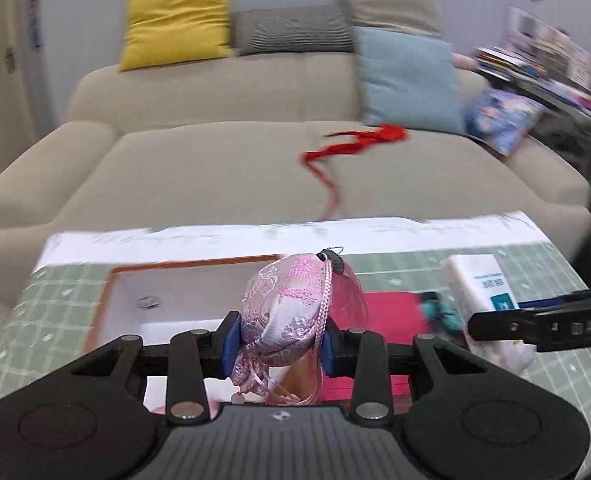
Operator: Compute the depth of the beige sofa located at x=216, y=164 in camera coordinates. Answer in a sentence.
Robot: Seen from the camera, the beige sofa located at x=216, y=164 lies at a depth of 798 mm.
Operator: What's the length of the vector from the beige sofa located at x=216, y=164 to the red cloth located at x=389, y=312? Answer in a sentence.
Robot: The red cloth located at x=389, y=312 lies at a distance from the beige sofa located at x=216, y=164 of about 639 mm.
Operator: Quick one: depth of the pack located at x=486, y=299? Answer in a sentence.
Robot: The range from the camera to the pack located at x=486, y=299 is 168 mm.
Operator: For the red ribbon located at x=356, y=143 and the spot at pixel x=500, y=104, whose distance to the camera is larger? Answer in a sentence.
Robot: Between the red ribbon located at x=356, y=143 and the spot at pixel x=500, y=104, the more distant from the lens is the spot at pixel x=500, y=104.
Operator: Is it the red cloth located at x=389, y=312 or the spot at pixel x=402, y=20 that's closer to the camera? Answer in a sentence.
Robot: The red cloth located at x=389, y=312 and the spot at pixel x=402, y=20 differ in depth, and the closer of them is the red cloth located at x=389, y=312.
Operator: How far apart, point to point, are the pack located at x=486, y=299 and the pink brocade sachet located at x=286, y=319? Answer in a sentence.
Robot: The pack located at x=486, y=299 and the pink brocade sachet located at x=286, y=319 are 131 mm apart.
